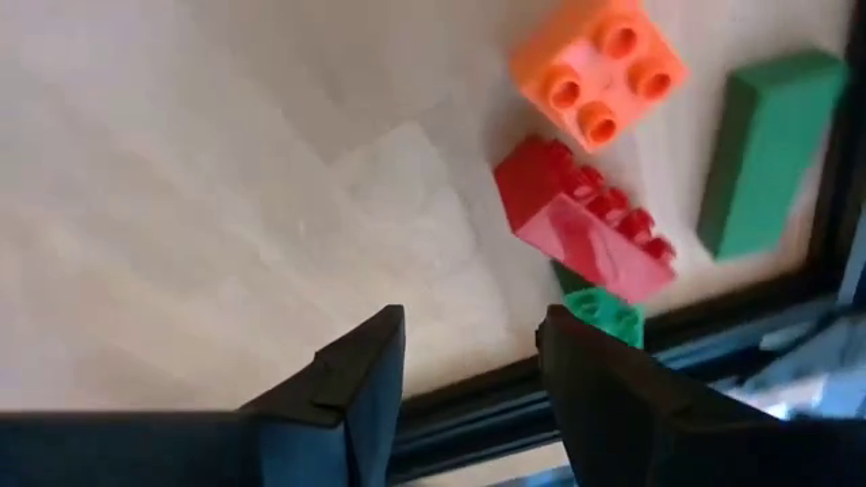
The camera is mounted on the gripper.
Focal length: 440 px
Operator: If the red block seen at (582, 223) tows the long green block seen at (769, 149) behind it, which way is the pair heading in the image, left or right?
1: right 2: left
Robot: 2
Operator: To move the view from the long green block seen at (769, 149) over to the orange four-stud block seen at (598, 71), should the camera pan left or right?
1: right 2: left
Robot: 2
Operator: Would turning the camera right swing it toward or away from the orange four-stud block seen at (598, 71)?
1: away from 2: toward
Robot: 2
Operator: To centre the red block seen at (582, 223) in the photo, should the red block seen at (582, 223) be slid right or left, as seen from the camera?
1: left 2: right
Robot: 1
